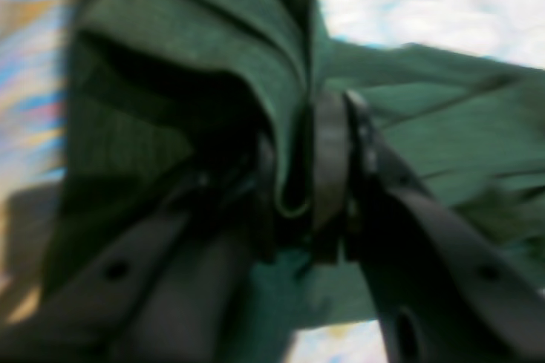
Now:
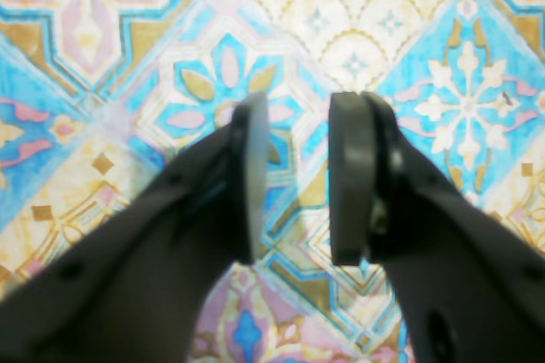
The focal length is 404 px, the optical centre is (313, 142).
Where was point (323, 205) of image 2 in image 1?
hidden
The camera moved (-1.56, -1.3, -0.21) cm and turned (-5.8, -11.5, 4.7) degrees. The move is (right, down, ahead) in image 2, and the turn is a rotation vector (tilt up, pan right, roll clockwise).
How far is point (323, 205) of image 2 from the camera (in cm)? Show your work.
Same point in image 1: hidden, so can't triangulate
Depth by eye ≈ 20.5 cm
